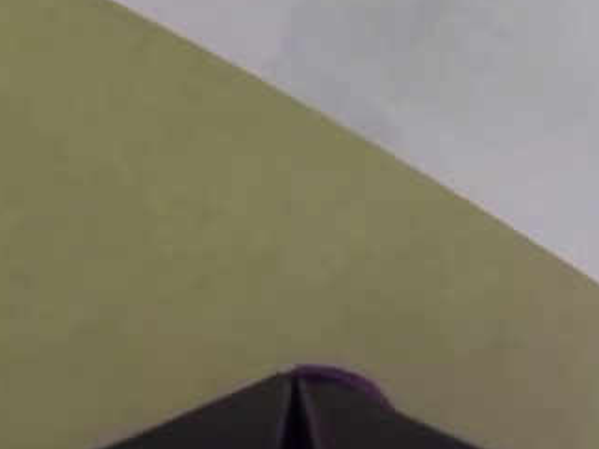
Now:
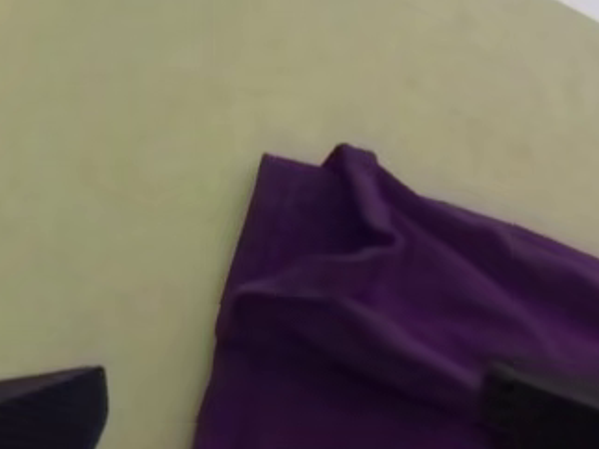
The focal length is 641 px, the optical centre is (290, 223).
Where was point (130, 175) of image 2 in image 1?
out of view
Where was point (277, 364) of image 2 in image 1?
out of view
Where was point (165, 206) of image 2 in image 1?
out of view
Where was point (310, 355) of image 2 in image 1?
out of view
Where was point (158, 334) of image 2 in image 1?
out of view
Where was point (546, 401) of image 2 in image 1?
on the gripper
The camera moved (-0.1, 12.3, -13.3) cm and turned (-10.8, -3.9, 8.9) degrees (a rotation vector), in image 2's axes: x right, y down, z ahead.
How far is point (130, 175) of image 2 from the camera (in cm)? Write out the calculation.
Same point in image 1: out of view, so can't triangulate
Depth ≈ 30.0 cm
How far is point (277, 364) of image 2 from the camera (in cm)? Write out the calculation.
Same point in image 1: out of view, so can't triangulate
Depth ≈ 26.8 cm
